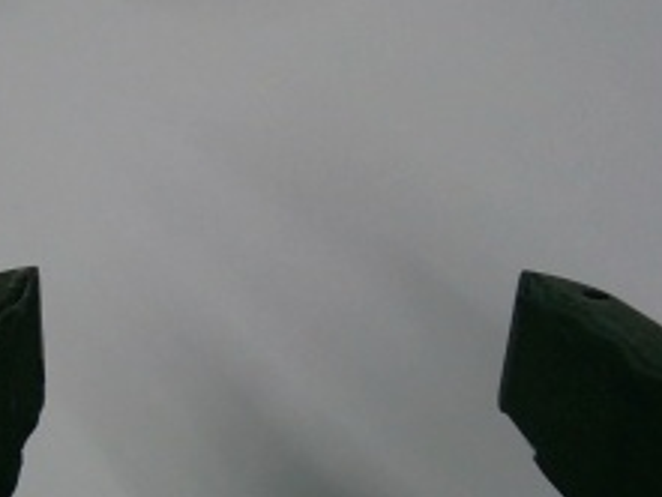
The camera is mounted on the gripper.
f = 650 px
- How far into the scene is pixel x=328, y=336, counting from the camera? Say it as you would aloud.
- seven inches
- Is the separation between pixel x=525, y=136 and the camera under 20 inches?
- yes
- camera to pixel x=211, y=396 distance pls
Say it as you would aloud.
- six inches
- Give the depth of pixel x=100, y=324 relative to the camera. Say it as you would aloud.
- seven inches
